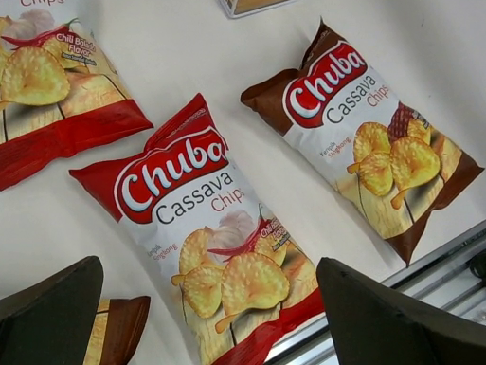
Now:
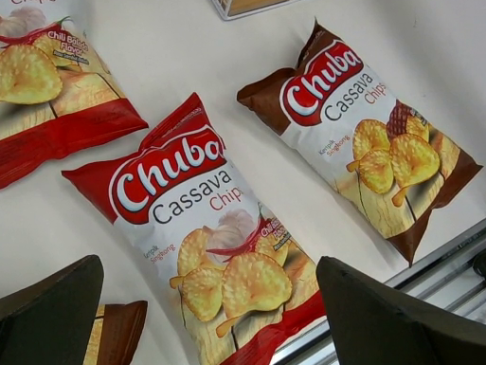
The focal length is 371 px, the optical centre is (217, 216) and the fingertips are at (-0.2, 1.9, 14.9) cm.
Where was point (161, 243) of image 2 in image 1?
[164, 242]
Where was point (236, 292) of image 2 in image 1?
[235, 290]
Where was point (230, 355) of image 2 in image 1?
[228, 349]
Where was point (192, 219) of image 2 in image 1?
[194, 220]
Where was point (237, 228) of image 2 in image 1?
[237, 228]
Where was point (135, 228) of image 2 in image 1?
[139, 228]
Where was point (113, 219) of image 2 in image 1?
[118, 218]
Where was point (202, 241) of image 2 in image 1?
[203, 241]
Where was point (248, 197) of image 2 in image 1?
[249, 198]
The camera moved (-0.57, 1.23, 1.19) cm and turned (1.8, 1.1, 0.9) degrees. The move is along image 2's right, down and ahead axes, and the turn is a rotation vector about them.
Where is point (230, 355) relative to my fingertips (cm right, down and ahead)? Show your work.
In image 1: (228, 349)
Lens distortion: small
With the camera's turn undone = (228, 349) rotated by (-1.8, -1.1, -0.9) degrees = (223, 362)
Disparity in x = 223 - 230 = -7 px, too small to triangulate
Depth by eye: about 34.0 cm
Right of the camera = (x - centre x) * depth / focal length = (230 - 217) * 34.0 / 371 = 1.2 cm
Down from the camera = (y - centre y) * depth / focal length = (355 - 216) * 34.0 / 371 = 12.7 cm
From the fingertips = (right, down, depth) - fingertips = (1.2, 12.7, 34.0) - (-0.2, 1.9, 14.9) = (1.4, 10.8, 19.1) cm
Would closing now pinch that exact spot? no
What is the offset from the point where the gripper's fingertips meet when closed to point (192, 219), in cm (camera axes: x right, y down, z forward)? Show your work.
In image 1: (194, 220)
Lens distortion: small
With the camera's turn undone = (194, 220) rotated by (-1.8, -1.1, -0.9) degrees = (187, 232)
Disparity in y = 232 - 219 = 13 px
Pixels from centre = 232 - 216 = 16 px
Depth = (focal length * move down - pixels from centre * move ahead) / disparity = (371 * 1.23 - 16 * 1.19) / 13 = (456.33 - 19.04) / 13 = 437.29 / 13 = 33.6 cm
Right of the camera = (x - centre x) * depth / focal length = (192 - 217) * 33.6 / 371 = -2.3 cm
Down from the camera = (y - centre y) * depth / focal length = (219 - 216) * 33.6 / 371 = 0.3 cm
From the fingertips = (right, down, depth) - fingertips = (-2.3, 0.3, 33.6) - (-0.2, 1.9, 14.9) = (-2.1, -1.6, 18.7) cm
Would closing now pinch that exact spot? no
